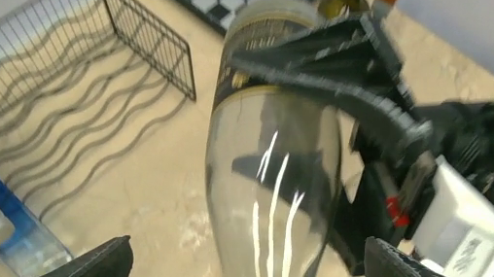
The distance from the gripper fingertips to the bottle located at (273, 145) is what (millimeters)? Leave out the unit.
80
